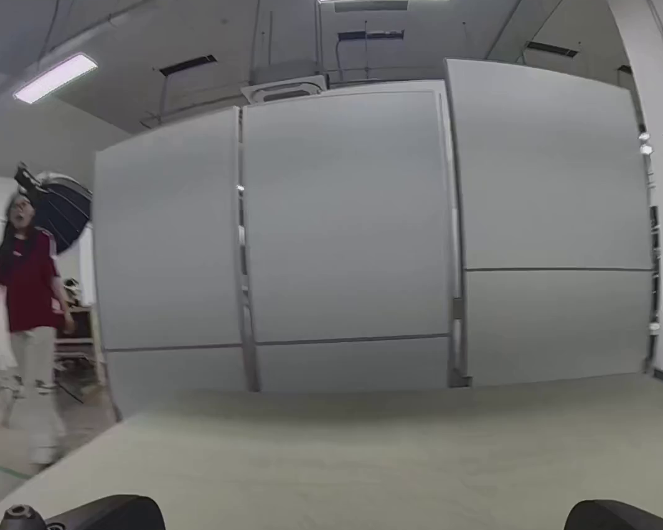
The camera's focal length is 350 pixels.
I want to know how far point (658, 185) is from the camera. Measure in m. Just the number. 1.87
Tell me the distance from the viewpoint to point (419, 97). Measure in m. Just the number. 1.64
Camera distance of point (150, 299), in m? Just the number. 1.77
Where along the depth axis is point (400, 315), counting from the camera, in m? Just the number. 1.62
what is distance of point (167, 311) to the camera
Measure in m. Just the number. 1.75
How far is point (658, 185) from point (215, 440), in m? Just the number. 3.17
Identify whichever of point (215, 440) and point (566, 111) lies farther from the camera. point (566, 111)
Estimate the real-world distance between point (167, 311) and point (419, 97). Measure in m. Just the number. 1.68
